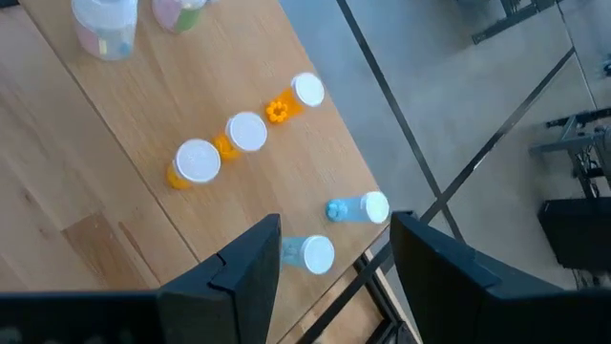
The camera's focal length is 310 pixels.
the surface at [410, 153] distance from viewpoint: 1920 mm
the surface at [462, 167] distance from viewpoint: 2211 mm
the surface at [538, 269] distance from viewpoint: 2634 mm
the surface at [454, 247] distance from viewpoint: 78 mm
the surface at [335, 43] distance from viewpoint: 1700 mm
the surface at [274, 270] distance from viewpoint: 91 mm
